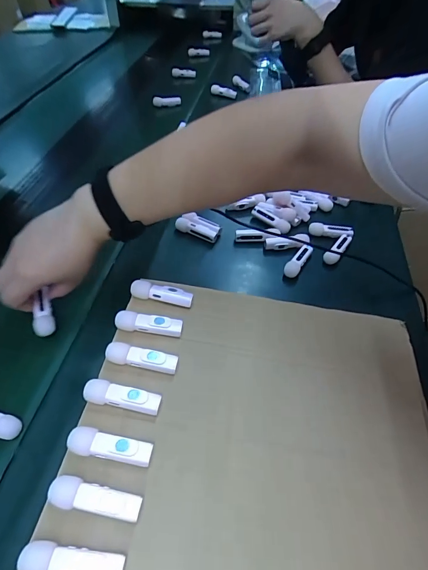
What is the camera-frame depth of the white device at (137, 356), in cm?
30.5
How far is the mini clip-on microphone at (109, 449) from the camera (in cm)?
25.8
